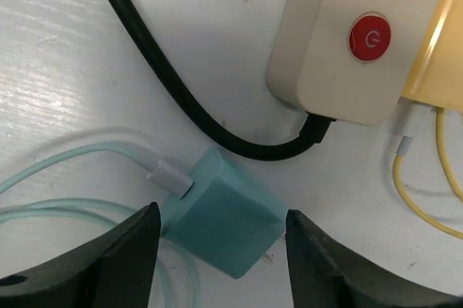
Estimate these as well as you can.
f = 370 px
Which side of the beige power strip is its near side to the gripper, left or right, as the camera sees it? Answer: left
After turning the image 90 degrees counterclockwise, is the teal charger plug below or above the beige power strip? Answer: below
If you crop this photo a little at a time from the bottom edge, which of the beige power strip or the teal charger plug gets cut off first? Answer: the teal charger plug
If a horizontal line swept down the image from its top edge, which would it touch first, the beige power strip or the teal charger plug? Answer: the beige power strip
